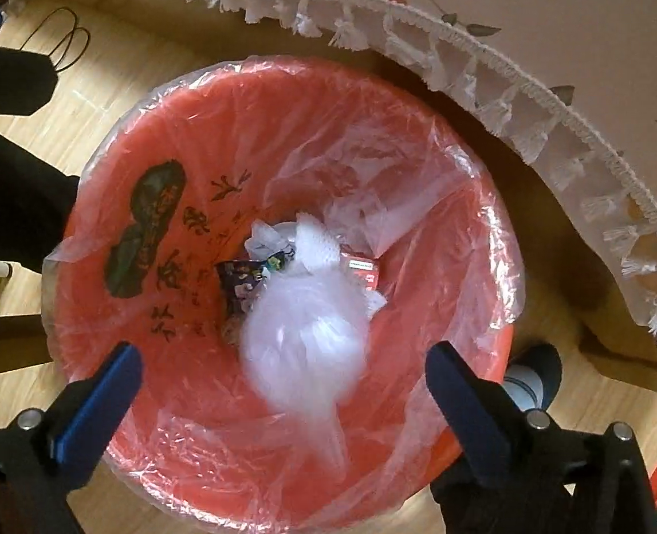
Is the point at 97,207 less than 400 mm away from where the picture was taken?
Yes
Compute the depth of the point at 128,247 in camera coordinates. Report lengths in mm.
240
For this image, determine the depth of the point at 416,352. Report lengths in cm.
25.3
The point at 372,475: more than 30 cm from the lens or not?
No
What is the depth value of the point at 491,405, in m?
0.081
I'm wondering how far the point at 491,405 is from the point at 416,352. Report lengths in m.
0.175
